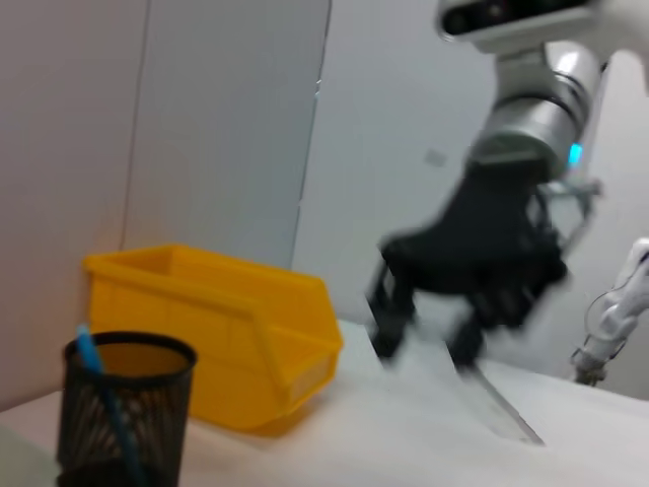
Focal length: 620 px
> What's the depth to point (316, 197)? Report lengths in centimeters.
Roughly 96.8 cm.
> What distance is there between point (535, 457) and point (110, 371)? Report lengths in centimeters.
Roughly 39.2 cm.
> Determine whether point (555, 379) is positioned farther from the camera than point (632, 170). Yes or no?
No.
